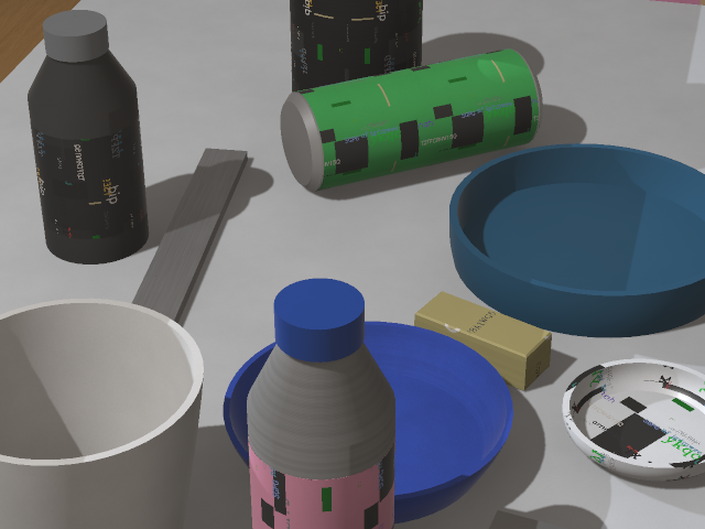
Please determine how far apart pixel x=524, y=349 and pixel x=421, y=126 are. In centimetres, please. 17.9 cm
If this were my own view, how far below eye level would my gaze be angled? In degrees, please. 33 deg
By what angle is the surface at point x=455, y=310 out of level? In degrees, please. 0 deg
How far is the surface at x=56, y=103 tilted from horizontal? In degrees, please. 61 deg
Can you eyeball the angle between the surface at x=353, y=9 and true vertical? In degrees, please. 0 deg
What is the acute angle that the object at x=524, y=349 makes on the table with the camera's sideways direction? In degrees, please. 35 deg
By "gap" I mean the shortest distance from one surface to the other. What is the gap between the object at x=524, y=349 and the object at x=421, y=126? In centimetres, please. 11.8 cm
